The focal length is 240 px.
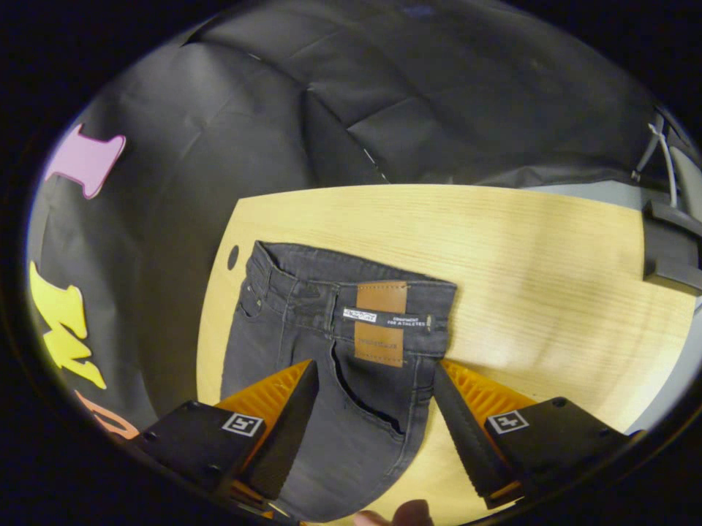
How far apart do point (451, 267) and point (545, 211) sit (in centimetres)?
8.9

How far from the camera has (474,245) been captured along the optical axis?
15.2cm

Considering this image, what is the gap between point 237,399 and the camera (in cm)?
8.5

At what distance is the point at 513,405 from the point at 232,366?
39.0 cm

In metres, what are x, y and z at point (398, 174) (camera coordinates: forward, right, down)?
(0.858, 0.180, -0.398)

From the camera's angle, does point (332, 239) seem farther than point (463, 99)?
No

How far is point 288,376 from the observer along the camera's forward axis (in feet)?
0.389

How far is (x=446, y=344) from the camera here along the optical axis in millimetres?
133

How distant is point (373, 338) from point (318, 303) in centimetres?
7.0

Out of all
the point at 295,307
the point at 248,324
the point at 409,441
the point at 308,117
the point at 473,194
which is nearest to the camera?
the point at 409,441

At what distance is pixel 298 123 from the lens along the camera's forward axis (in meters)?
0.538

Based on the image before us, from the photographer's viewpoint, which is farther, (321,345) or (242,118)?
(242,118)

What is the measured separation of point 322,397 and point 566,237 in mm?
245

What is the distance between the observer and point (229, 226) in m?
0.522

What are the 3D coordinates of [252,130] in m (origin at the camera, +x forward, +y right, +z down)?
(0.475, -0.261, -0.385)

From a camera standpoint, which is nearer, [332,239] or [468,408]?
[468,408]

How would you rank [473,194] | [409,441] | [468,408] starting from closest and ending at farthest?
[468,408] → [409,441] → [473,194]

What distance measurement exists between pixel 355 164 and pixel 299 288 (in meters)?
0.671

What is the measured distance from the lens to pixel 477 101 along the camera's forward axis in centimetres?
47.7

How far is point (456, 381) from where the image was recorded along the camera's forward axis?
0.331 ft

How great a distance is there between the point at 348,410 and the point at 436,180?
0.947m

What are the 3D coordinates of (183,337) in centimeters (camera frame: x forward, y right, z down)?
(48.2, -45.7, 21.8)

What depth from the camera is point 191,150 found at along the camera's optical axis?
399 millimetres
